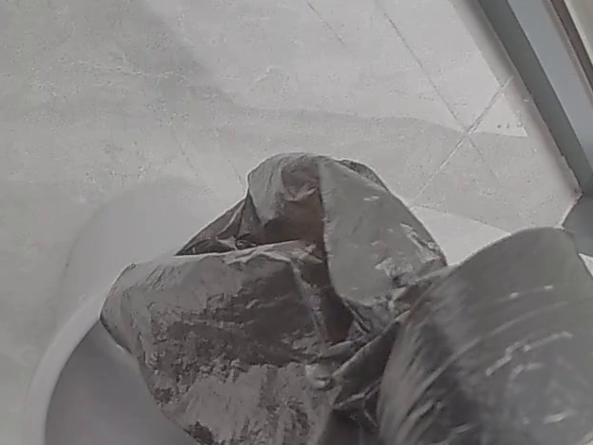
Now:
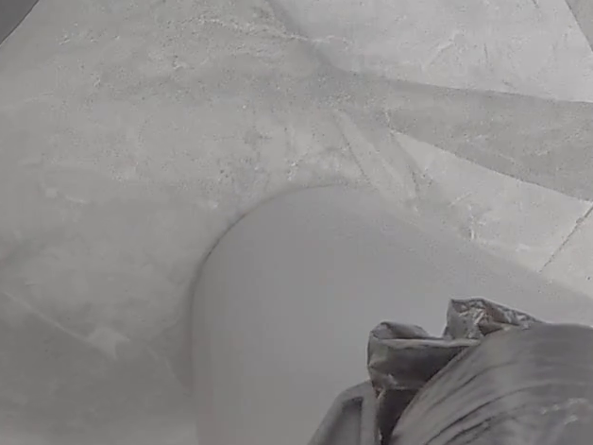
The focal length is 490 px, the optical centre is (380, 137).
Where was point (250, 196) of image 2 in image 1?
[110, 193]
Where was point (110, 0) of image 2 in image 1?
[6, 47]
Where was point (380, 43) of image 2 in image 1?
[208, 76]
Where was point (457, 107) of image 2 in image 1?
[275, 124]
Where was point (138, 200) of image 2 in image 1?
[26, 196]
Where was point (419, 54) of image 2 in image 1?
[241, 84]
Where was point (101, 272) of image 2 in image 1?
out of view
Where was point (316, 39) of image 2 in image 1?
[158, 74]
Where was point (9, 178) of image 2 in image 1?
out of view
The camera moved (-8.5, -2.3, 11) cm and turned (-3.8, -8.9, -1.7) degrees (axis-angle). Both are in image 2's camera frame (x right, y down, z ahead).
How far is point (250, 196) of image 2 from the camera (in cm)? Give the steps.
Match in image 1: (110, 193)
Lens distortion: too large to triangulate
Depth by eye ≈ 31.4 cm
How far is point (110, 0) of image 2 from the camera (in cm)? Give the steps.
Match in image 1: (6, 47)
Lens distortion: too large to triangulate
Depth by eye ≈ 25.8 cm
